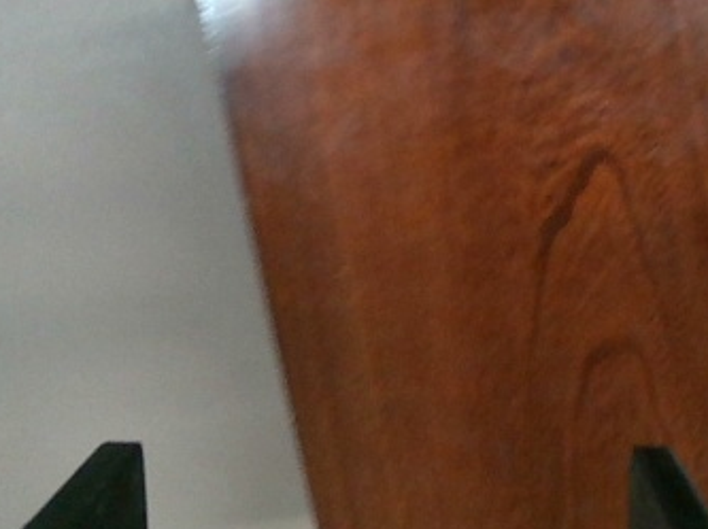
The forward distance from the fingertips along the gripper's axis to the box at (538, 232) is 8.0 in.
